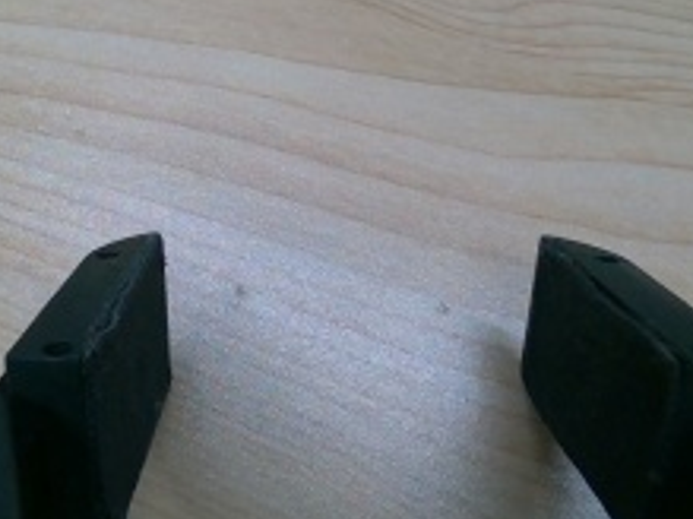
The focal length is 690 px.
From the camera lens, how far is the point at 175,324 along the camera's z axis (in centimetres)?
10.9

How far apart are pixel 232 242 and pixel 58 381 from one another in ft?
0.19

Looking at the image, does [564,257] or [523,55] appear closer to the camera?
[564,257]

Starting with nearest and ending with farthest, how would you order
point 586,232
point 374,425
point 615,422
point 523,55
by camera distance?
point 615,422
point 374,425
point 586,232
point 523,55

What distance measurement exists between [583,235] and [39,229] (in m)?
0.10

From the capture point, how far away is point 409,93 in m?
0.14

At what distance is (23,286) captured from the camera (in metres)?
0.11

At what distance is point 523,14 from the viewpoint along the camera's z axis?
0.15 metres

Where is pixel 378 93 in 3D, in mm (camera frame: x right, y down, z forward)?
(6, -33, 137)

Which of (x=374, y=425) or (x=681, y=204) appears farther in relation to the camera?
(x=681, y=204)

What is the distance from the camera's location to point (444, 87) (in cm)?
13.9

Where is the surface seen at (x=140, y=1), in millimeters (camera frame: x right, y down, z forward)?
(-45, -56, 146)

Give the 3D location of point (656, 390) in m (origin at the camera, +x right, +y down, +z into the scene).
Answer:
(0.031, 0.013, 0.071)

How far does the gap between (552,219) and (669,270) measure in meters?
0.02

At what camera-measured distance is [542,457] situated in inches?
4.04

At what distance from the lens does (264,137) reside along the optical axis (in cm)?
12.9

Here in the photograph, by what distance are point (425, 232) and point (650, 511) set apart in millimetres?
60

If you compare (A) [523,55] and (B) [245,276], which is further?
(A) [523,55]

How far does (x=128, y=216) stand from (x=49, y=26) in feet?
0.17

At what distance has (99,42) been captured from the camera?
139 mm

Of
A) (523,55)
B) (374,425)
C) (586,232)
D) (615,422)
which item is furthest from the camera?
(523,55)

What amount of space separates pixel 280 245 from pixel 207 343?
2.1 cm

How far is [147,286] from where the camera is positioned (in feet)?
0.27
